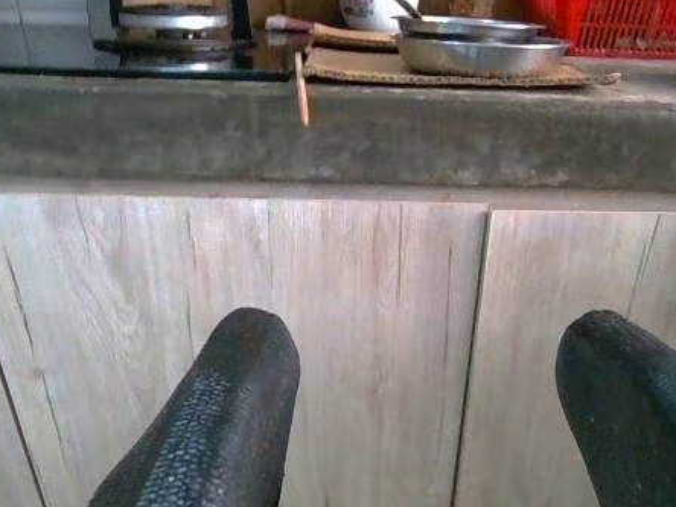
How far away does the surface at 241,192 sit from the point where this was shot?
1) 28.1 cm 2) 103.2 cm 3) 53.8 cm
3) 53.8 cm
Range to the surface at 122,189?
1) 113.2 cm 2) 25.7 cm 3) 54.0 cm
3) 54.0 cm
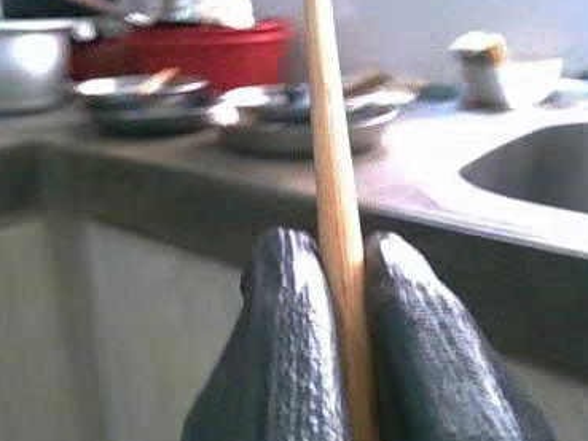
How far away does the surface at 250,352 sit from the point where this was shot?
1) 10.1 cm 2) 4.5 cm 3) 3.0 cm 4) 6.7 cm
4) 6.7 cm
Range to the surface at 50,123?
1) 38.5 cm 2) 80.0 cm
2) 80.0 cm
